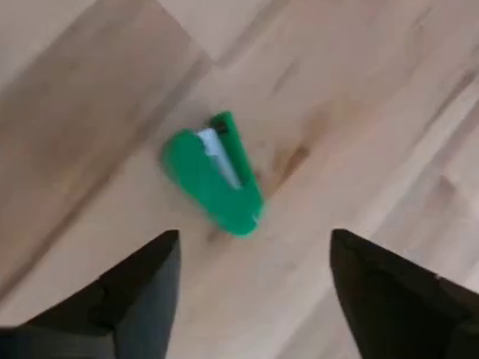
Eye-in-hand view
the small green stapler at <217, 185> distance (gripper tips):
2.4 centimeters
